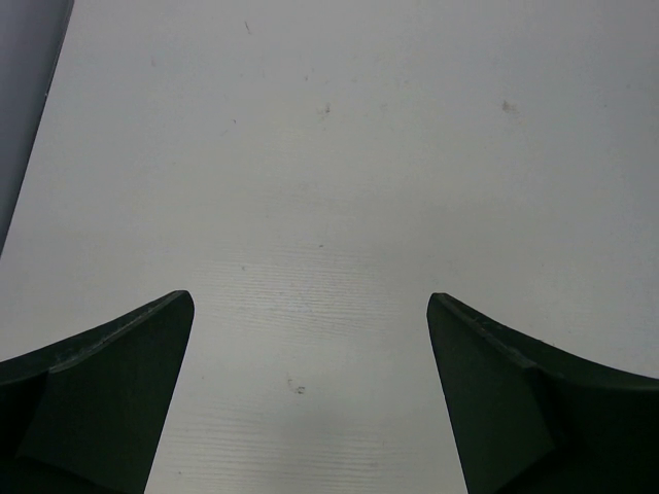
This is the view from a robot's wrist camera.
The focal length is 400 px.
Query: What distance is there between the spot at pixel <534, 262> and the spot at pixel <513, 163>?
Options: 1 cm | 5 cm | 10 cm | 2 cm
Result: 10 cm
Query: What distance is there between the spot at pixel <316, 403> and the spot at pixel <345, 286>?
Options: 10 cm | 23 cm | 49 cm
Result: 10 cm
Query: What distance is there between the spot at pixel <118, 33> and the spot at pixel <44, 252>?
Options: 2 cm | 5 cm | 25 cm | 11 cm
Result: 25 cm
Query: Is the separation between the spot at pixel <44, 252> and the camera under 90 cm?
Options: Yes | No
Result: Yes
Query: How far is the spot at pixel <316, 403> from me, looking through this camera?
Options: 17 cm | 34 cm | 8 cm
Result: 34 cm
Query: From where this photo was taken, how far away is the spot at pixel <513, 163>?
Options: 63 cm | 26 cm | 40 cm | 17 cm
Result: 40 cm
